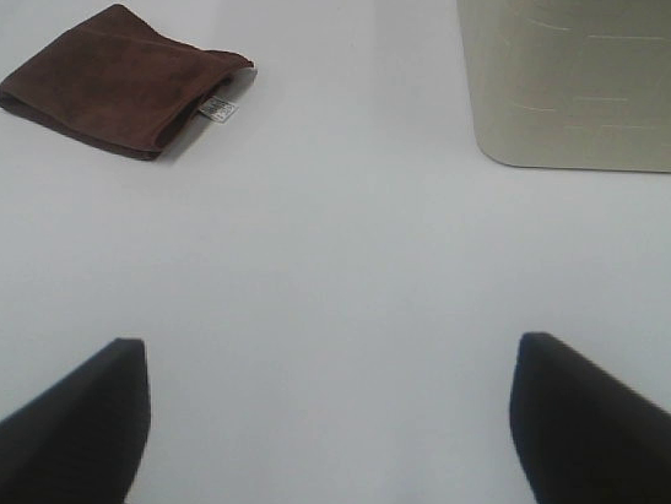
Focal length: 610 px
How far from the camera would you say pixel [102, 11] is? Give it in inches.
Depth: 22.9 in.
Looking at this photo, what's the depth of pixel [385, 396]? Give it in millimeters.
362 mm from the camera.
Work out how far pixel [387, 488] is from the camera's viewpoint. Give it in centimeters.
I'd say 33.2 cm.
